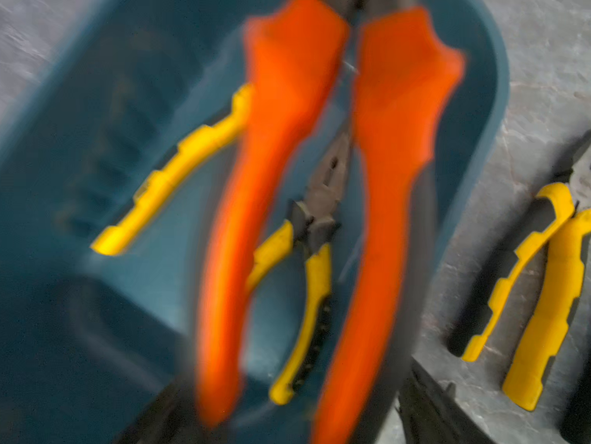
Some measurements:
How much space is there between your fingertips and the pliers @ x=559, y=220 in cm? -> From the fingertips, the distance to the pliers @ x=559, y=220 comes to 17.6 centimetres.
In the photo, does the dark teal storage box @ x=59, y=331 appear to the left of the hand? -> yes
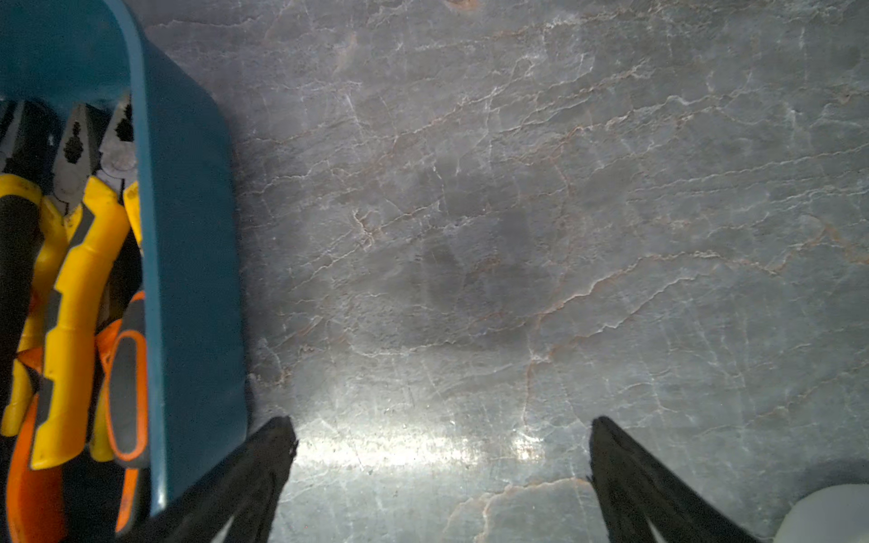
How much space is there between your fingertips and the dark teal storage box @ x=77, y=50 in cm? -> From the fingertips, the distance to the dark teal storage box @ x=77, y=50 comes to 25.1 centimetres.
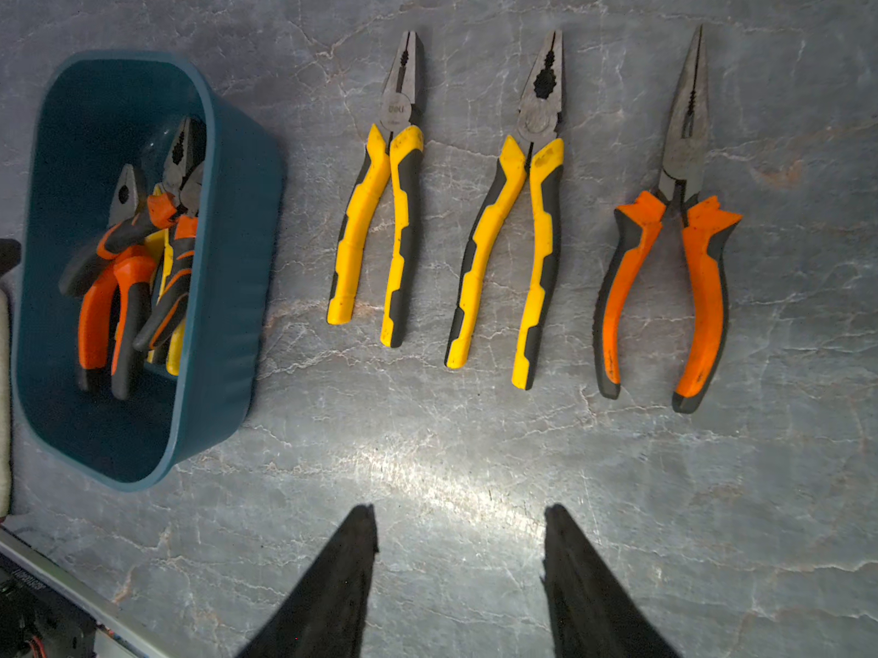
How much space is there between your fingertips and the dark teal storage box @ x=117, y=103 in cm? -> From the fingertips, the distance to the dark teal storage box @ x=117, y=103 comes to 35.2 centimetres.
